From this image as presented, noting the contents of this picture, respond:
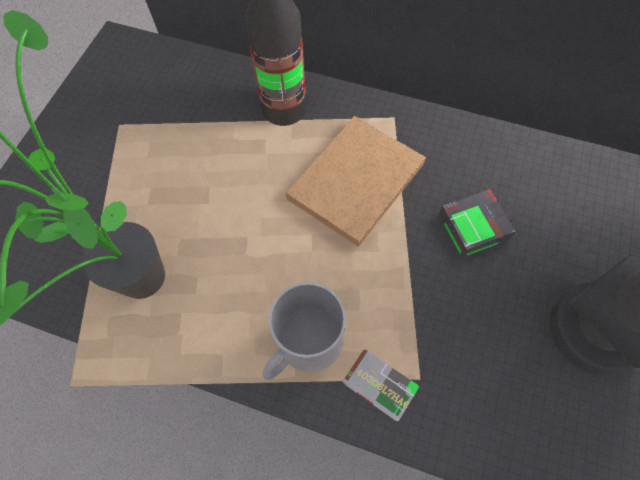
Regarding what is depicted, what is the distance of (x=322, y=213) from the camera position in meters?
0.73

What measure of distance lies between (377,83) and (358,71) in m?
0.05

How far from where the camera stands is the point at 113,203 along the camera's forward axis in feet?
1.79

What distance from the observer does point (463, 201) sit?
0.73m

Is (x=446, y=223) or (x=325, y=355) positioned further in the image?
(x=446, y=223)

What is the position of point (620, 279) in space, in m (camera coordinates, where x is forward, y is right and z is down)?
(0.552, 0.337, 0.044)

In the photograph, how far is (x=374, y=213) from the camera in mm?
729

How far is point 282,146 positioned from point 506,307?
1.385 feet

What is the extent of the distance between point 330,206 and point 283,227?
7.8 centimetres

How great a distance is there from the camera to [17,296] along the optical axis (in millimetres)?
332

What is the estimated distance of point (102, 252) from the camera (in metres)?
0.64

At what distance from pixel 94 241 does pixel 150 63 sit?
0.56 meters

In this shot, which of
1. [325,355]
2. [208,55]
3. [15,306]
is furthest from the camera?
[208,55]

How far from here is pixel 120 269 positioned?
63.0cm

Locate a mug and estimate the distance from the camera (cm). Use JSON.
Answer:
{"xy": [306, 329], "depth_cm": 67.5}

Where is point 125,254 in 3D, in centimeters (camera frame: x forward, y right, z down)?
(63.8, -25.2, 1.9)

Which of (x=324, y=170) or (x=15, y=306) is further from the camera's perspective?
(x=324, y=170)

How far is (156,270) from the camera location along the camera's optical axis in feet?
2.16
